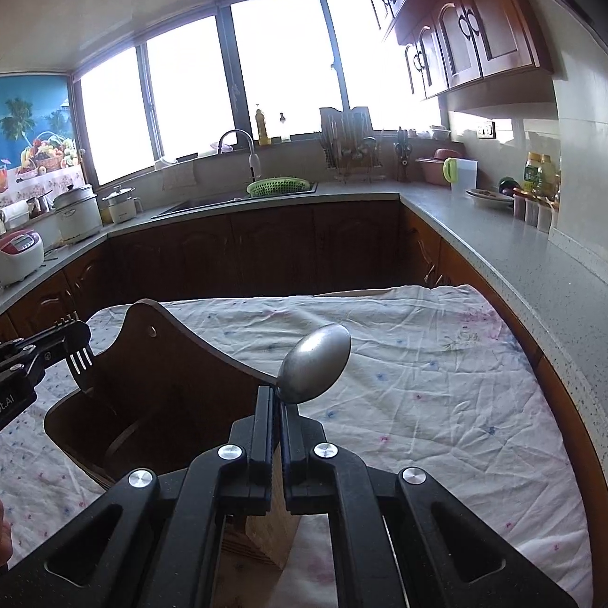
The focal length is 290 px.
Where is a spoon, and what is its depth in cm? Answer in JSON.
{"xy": [315, 364], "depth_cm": 10.3}
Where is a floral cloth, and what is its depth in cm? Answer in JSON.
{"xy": [430, 402], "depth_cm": 26.0}
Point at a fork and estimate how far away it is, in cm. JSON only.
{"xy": [80, 366], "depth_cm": 15.7}
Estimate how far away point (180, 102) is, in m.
1.484
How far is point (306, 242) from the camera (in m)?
1.170
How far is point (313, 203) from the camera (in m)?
1.077
